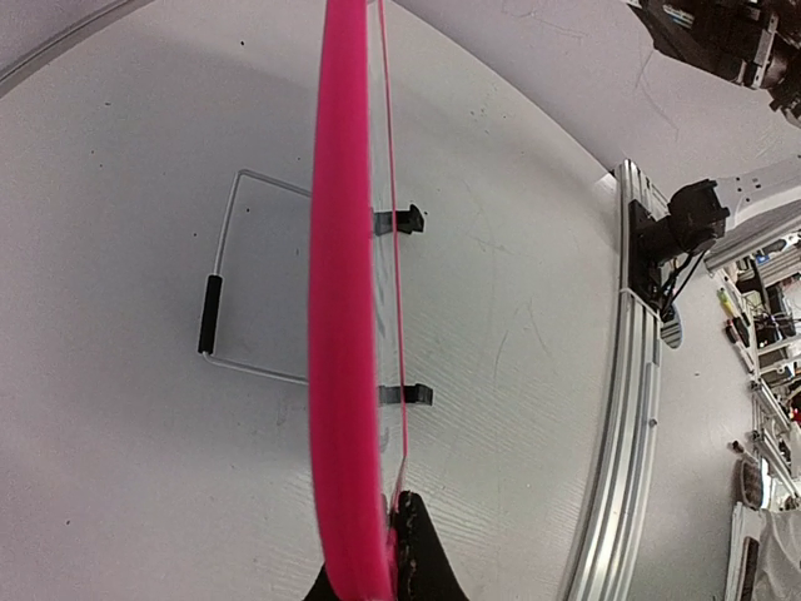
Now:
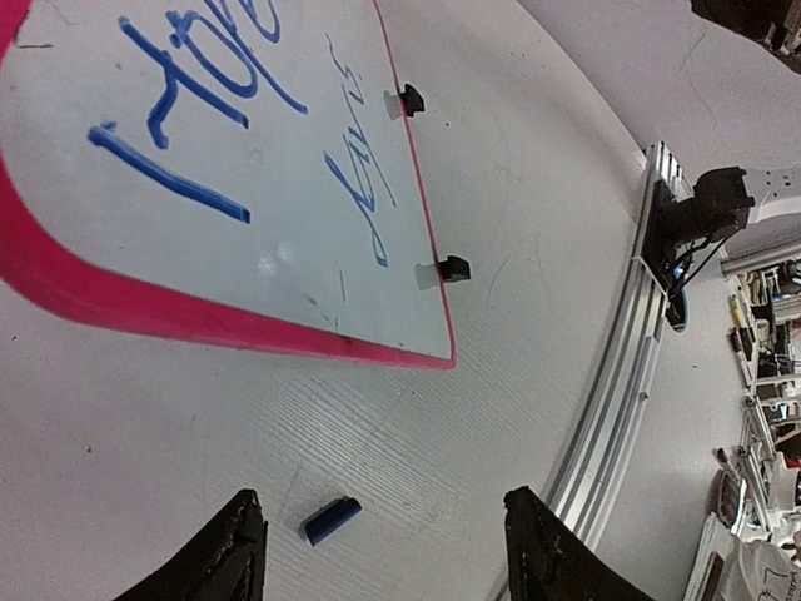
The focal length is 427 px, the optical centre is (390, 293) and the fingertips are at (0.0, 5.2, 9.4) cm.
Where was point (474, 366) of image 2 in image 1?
[493, 446]
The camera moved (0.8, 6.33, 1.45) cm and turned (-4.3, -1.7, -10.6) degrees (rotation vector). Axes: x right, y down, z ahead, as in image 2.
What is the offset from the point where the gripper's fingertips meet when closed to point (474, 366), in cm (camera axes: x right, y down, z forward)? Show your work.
Match in image 1: (493, 446)
Lens distortion: too large to triangulate
Estimated depth ≈ 34.1 cm
Right of the camera ≈ 6.9 cm
Down from the camera ≈ 6.0 cm
Offset = (right, down, depth) - fingertips = (6.9, 6.0, 34.1) - (0.0, 5.2, 9.4) = (6.9, 0.8, 24.7) cm
Between the fingers? no
